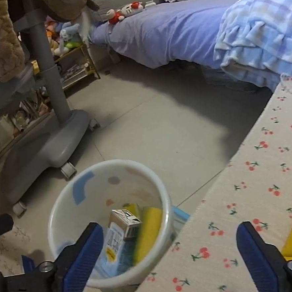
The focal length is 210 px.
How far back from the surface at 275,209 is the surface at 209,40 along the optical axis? 39.5 cm
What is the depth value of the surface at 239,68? 47.7 cm
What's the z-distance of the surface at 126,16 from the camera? 108.4 cm
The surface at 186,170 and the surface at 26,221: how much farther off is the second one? 10.3 cm
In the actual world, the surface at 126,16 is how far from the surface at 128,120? 69.8 cm
